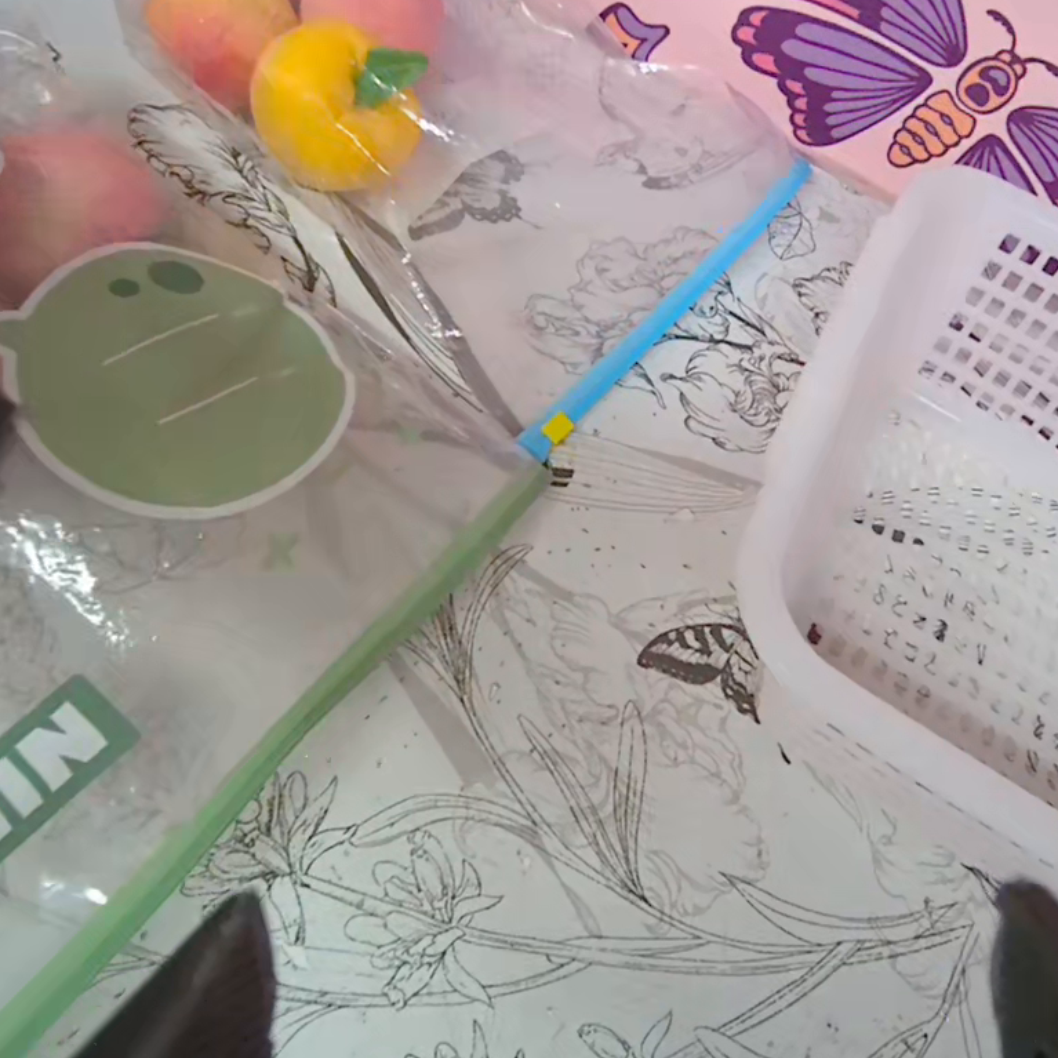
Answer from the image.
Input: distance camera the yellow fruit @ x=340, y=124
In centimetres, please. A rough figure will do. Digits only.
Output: 41
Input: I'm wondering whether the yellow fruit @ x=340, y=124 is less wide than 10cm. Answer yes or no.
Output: yes
